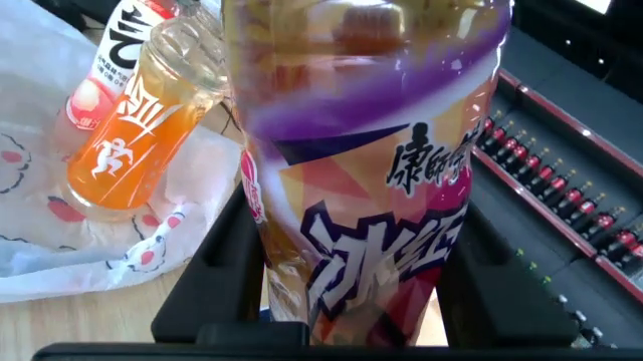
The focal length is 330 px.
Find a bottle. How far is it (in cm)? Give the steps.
Position in the image: (564, 209)
Edge pixels: (558, 214), (588, 182)
Span in the image = √((588 - 558)² + (214 - 182)²) = 44 px
Actual span ≈ 20.7 cm
Depth = focal length · actual span / span in the image = 330 · 20.7 / 44 = 155.2 cm
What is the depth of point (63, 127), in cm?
30.2
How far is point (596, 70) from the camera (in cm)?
185.6
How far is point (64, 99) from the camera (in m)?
0.340
